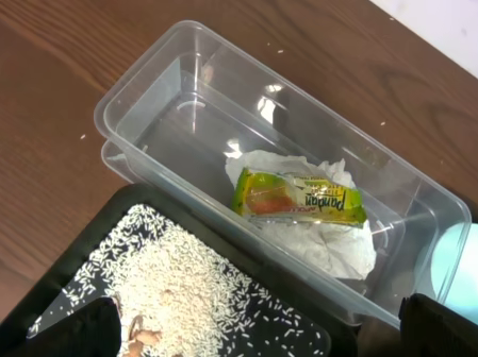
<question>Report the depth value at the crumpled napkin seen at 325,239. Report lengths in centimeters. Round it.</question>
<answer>That's 35 centimeters.</answer>
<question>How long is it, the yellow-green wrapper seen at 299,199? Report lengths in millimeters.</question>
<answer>Roughly 132 millimeters.</answer>
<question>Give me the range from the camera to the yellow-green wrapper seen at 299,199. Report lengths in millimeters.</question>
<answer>Looks like 351 millimeters.</answer>
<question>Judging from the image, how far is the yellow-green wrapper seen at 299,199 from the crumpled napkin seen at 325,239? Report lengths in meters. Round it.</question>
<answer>Around 0.05 meters.</answer>
